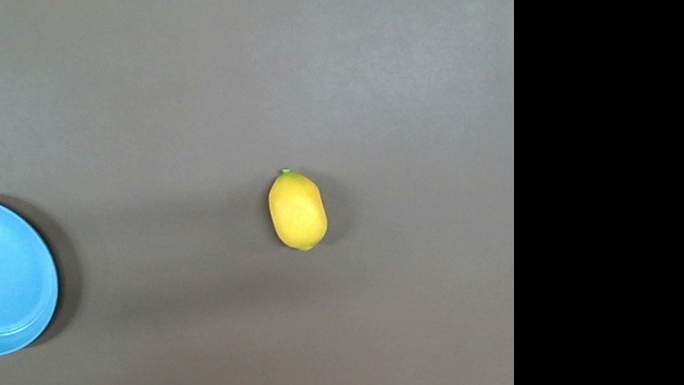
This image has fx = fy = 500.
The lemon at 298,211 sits 531 mm from the camera.
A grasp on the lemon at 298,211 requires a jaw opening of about 59 mm.
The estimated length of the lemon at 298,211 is 96 mm.
